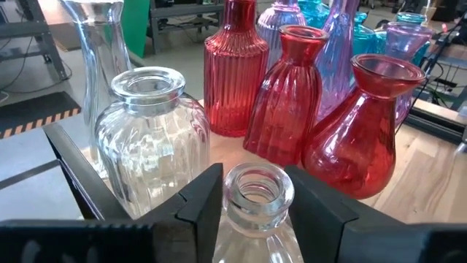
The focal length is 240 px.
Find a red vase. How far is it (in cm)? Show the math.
Location: (289, 95)
Edges: (262, 84), (318, 103)
Size in the image = √((318 - 262)² + (103 - 84)²) = 59 px
Actual size ≈ 4.9 cm
Distance from the camera = focal length · actual size / size in the image = 240 · 4.9 / 59 = 19.9 cm
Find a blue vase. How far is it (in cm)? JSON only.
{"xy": [314, 12], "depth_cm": 33.5}
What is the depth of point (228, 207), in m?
0.103
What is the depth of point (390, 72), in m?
0.150
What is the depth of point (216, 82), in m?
0.213
